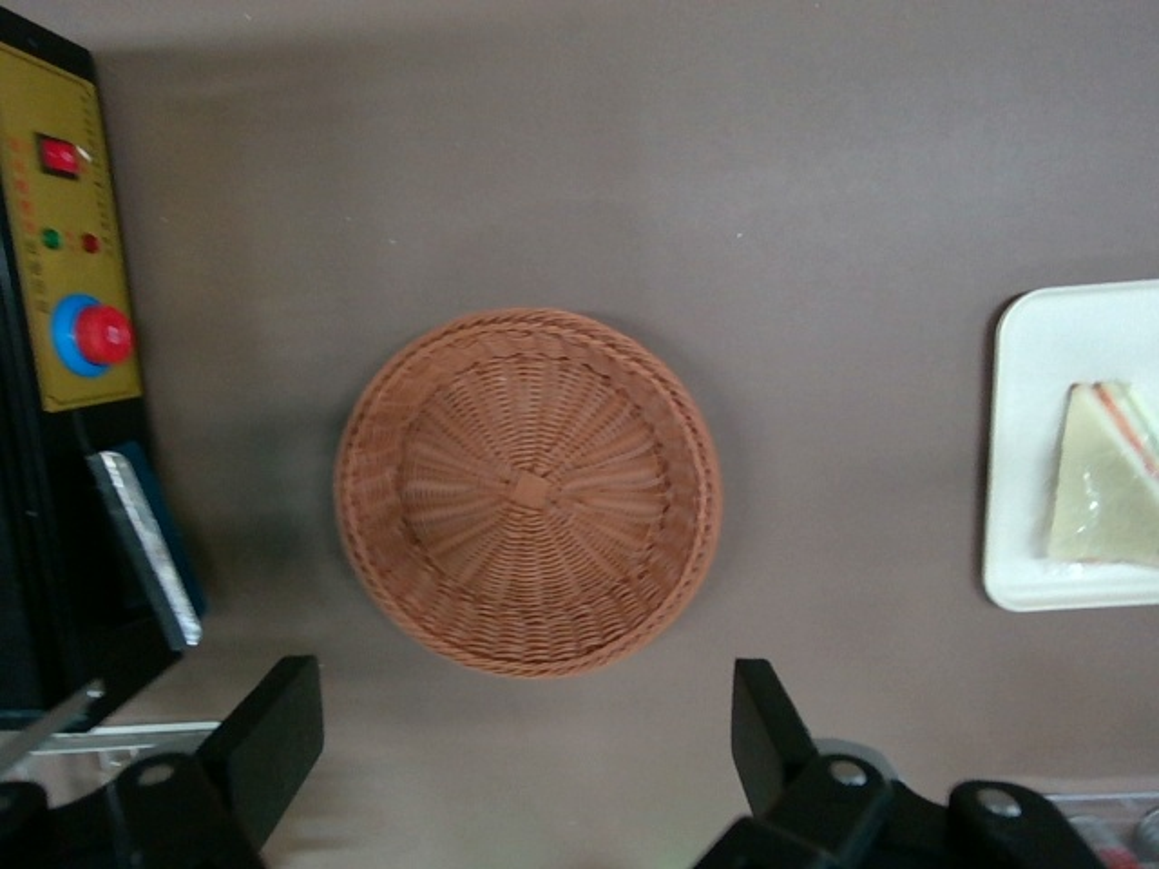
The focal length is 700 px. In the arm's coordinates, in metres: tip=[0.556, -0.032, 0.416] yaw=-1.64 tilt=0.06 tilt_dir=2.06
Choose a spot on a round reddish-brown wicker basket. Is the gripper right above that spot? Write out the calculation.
Round reddish-brown wicker basket: at (529, 471)
Spot straight below the gripper: (590, 411)
Gap right in the picture ~ -0.049 m
Gap up in the picture ~ -0.048 m
Picture right, in the arm's axes = (cos(yaw), sin(yaw)) = (cos(-1.64), sin(-1.64)) = (-0.069, -0.998)
Picture up, in the arm's axes = (-sin(yaw), cos(yaw)) = (0.998, -0.069)
Move = gap right * picture right + gap up * picture up = -0.049 * (-0.069, -0.998) + (-0.048) * (0.998, -0.069) = (-0.045, 0.052) m
Target = tip + move = (0.556, -0.032) + (-0.045, 0.052) = (0.511, 0.020) m
Length of the move = sqrt((-0.045)**2 + 0.052**2) = 0.069 m
Lined up (within 0.02 m)? 0.069 >= 0.02, so no
